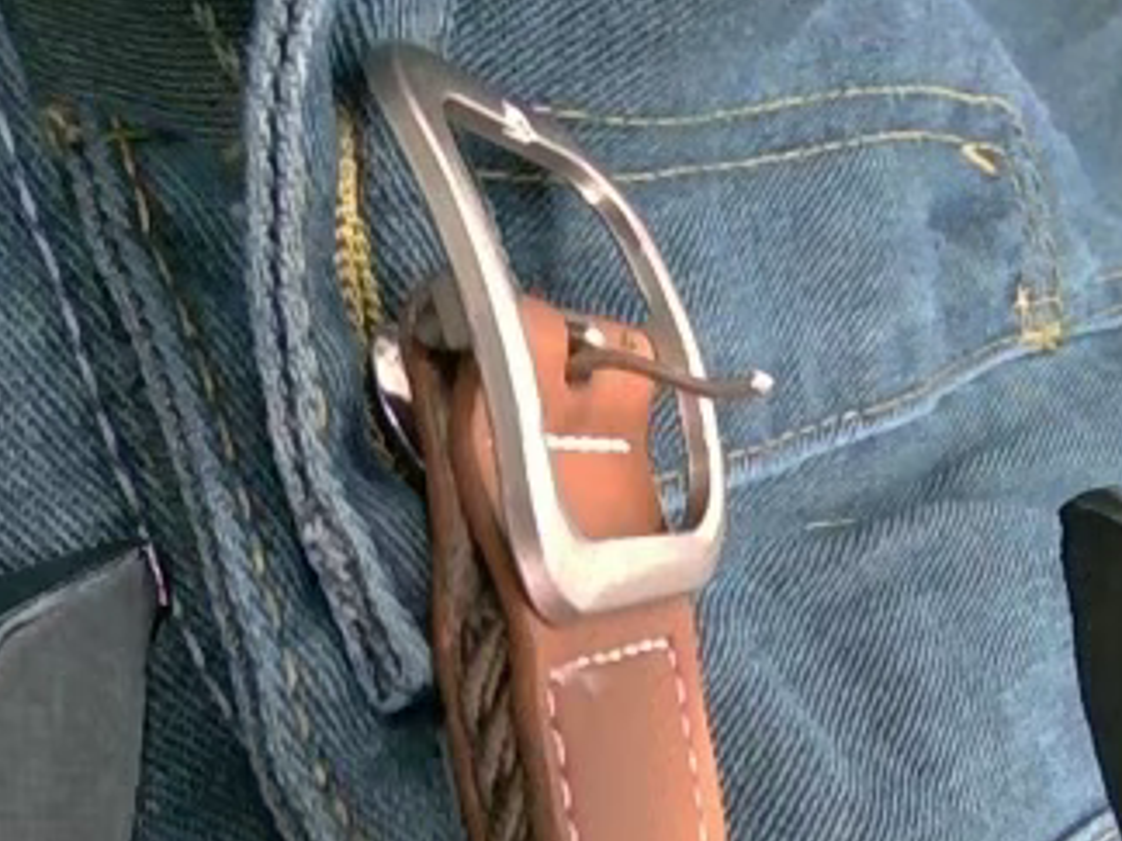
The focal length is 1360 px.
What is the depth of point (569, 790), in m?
0.096
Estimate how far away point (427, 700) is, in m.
0.103
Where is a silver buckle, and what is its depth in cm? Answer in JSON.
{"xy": [573, 572], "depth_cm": 9.9}
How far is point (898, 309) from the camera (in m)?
0.185
